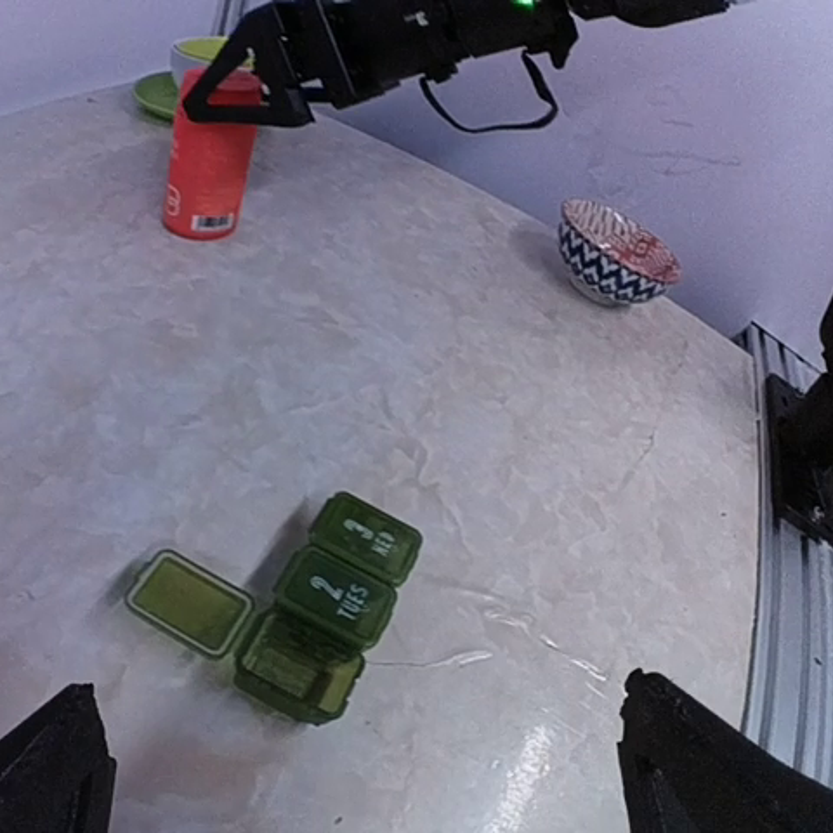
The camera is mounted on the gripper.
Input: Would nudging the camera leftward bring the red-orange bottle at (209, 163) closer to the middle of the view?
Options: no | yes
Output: yes
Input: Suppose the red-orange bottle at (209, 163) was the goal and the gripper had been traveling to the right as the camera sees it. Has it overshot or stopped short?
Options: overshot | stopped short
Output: overshot
